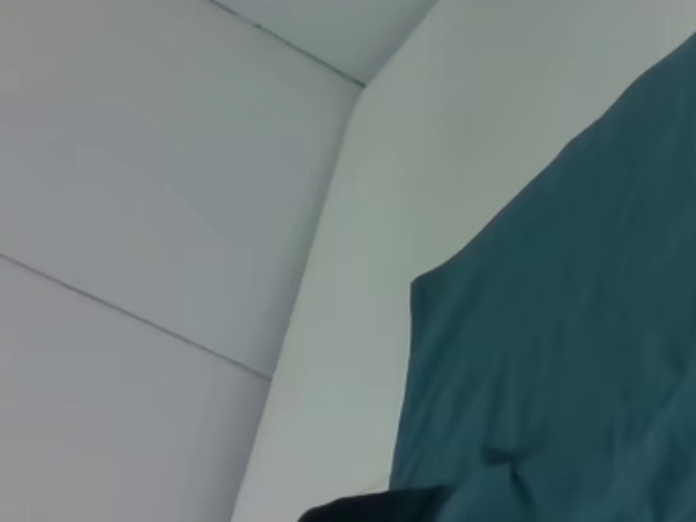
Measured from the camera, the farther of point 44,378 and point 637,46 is point 44,378.
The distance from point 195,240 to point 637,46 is 54.9 centimetres.
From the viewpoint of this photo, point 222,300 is 111.5 centimetres away.
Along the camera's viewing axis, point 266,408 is 105.4 centimetres out.
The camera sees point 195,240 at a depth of 112.1 centimetres.
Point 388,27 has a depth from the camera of 118.3 centimetres.
